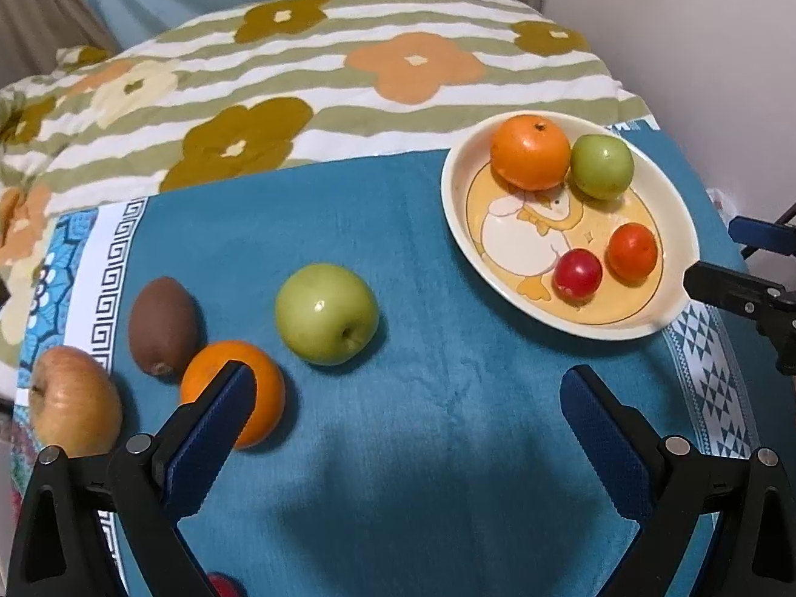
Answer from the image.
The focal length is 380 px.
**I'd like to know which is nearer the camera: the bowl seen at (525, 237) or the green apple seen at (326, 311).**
The green apple.

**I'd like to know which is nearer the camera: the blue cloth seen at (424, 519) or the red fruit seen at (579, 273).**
The blue cloth.

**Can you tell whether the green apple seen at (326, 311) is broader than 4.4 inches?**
No.

